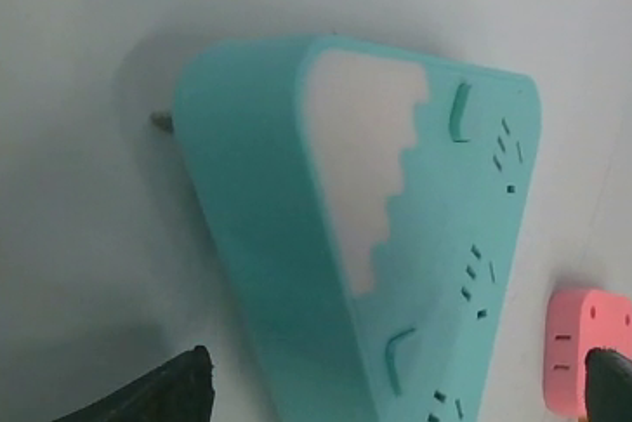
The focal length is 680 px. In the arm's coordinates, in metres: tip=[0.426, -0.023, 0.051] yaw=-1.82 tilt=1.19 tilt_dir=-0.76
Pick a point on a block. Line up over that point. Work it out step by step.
Block: pixel (363, 299)
Going straight down, the gripper lands at: (389, 368)
Error right in the image ≈ -0.012 m
Error up in the image ≈ 0.015 m
Image right, in the arm's axes = (cos(yaw), sin(yaw)) = (cos(-1.82), sin(-1.82)) = (-0.247, -0.969)
Image up, in the arm's axes = (-sin(yaw), cos(yaw)) = (0.969, -0.247)
Move = error right · image right + error up · image up = -0.012 · (-0.247, -0.969) + 0.015 · (0.969, -0.247) = (0.017, 0.008) m
Goal = tip + move = (0.426, -0.023) + (0.017, 0.008) = (0.443, -0.015) m
Length of the move = √(0.017² + 0.008²) = 0.019 m
Lined up already (within 0.02 m)? 0.019 < 0.02, so yes
